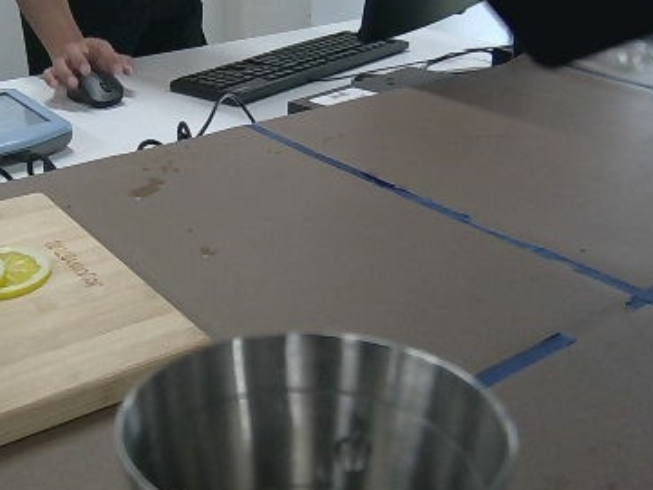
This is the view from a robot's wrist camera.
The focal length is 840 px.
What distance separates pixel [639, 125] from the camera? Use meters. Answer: 0.792 m
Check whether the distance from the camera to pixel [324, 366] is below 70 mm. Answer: no
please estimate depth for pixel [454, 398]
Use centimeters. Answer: 12.6 cm
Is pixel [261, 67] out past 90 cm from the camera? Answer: yes
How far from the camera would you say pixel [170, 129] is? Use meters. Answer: 1.091 m
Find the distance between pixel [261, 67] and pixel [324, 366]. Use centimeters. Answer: 121.0 cm
